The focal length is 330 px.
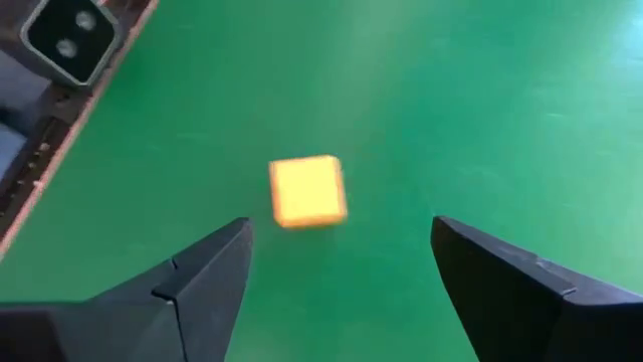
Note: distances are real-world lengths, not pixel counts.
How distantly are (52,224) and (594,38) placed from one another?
349 millimetres

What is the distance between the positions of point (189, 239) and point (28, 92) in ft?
0.40

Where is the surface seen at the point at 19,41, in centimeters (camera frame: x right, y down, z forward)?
(-13.3, -6.1, 14.4)

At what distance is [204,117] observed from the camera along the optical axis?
189 millimetres

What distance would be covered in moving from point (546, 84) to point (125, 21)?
0.27 meters

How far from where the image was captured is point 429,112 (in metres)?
0.20

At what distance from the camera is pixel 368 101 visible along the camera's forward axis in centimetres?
19.8

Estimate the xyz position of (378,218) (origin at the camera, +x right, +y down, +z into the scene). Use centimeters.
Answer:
(3.3, 2.2, 18.1)

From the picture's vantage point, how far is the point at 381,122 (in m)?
0.20

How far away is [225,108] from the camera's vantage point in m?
0.19

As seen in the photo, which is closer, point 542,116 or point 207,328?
point 207,328

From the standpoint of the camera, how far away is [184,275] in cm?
6.7

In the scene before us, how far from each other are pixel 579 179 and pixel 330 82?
15.9 cm

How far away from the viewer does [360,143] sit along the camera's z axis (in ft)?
0.63

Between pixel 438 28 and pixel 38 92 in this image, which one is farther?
pixel 438 28

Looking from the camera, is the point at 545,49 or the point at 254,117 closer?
the point at 254,117

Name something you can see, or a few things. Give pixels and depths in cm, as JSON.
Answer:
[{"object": "yellow block", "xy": [308, 189], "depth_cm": 15.2}]

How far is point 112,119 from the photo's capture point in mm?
186
